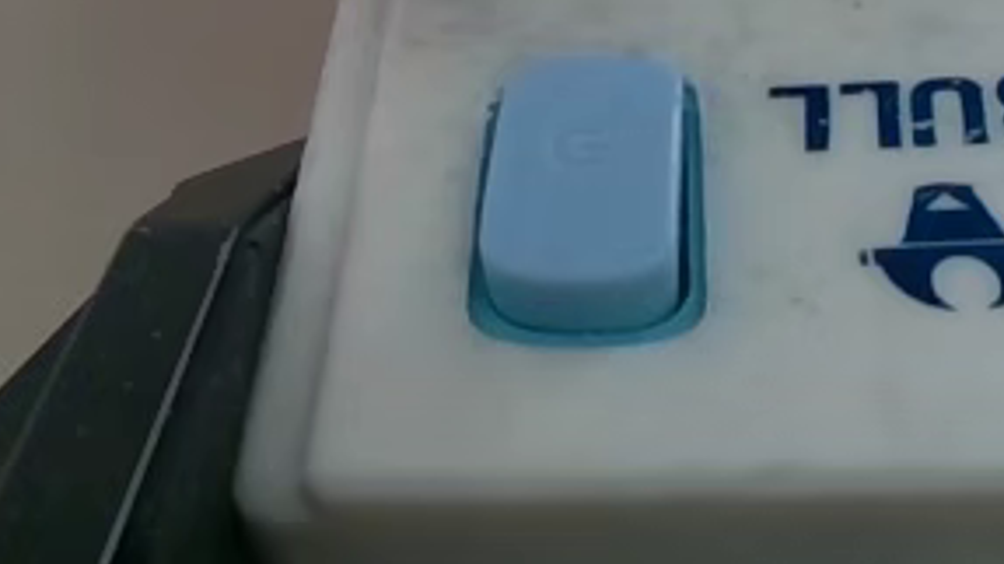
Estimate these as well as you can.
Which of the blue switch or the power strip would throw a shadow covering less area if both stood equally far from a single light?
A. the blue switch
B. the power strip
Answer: A.
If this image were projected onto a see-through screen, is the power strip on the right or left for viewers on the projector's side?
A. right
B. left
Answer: A.
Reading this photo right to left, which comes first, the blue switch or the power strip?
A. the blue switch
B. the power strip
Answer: B.
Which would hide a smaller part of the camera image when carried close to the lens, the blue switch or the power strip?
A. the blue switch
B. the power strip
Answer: A.
